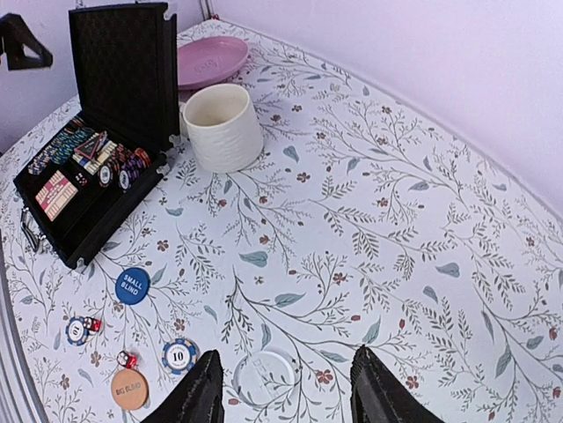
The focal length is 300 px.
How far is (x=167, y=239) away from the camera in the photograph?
0.359 m

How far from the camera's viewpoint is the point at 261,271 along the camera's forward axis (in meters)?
0.327

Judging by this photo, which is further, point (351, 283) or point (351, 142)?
point (351, 142)

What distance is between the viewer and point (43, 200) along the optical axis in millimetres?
386

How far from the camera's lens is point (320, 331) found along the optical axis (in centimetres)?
28.7

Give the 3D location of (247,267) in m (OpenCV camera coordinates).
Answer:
(-0.039, 0.065, 0.331)

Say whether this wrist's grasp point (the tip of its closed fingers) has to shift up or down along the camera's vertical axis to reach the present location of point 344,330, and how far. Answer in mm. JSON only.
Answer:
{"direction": "down", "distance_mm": 71}

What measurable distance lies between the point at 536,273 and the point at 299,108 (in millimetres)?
425

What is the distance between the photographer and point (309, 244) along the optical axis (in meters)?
0.340

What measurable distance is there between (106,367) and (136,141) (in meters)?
0.318

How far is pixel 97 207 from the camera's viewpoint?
1.245 ft

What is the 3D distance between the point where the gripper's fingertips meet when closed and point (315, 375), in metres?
0.205

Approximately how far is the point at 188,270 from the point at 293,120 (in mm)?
271

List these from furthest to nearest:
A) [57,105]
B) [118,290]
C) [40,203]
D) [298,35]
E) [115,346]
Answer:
1. [57,105]
2. [298,35]
3. [40,203]
4. [118,290]
5. [115,346]

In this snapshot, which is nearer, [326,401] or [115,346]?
[326,401]

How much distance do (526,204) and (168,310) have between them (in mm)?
498

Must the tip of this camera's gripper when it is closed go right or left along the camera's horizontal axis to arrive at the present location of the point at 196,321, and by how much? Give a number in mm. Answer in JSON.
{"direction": "left", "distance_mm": 95}

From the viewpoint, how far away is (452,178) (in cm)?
37.0

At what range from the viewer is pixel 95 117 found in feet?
1.523

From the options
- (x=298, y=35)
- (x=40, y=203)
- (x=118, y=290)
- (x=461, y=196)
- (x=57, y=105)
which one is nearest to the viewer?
(x=118, y=290)

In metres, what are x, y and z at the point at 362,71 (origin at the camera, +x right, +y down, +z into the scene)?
(0.150, -0.257, 0.508)

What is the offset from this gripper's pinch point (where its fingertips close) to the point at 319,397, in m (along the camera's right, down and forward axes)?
(0.035, 0.129, 0.158)

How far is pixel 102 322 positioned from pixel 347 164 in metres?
0.378

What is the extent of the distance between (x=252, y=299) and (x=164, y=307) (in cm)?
10.4

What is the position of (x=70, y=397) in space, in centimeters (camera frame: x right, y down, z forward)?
(-25.8, 22.9, 25.1)

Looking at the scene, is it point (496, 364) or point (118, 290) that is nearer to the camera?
point (496, 364)

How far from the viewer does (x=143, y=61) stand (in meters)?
0.333
